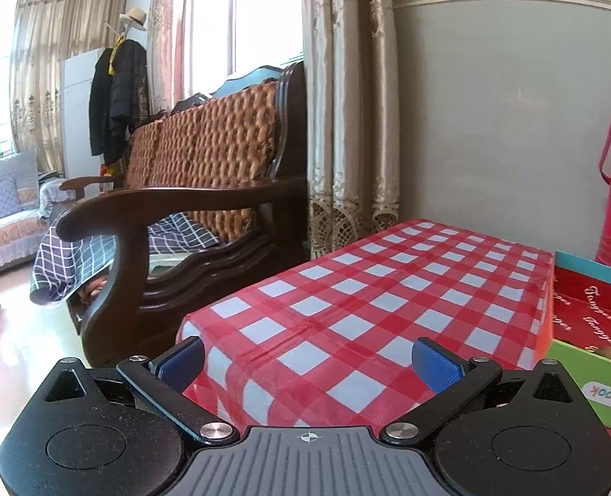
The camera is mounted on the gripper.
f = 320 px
As far as I can tell, pixel (471, 147) is 56.7 centimeters from the camera.
The camera sees pixel (339, 113) at a depth of 60.6 centimeters.
From pixel (339, 113) to pixel (294, 11) it is 65.1 centimeters.
The estimated distance from pixel (142, 251) to pixel (471, 147) is 68.1 centimeters.
The estimated depth of pixel (142, 251) from the camera is 53.7 centimeters.
The nearer to the camera, of pixel (542, 164) and pixel (294, 11), is pixel (542, 164).
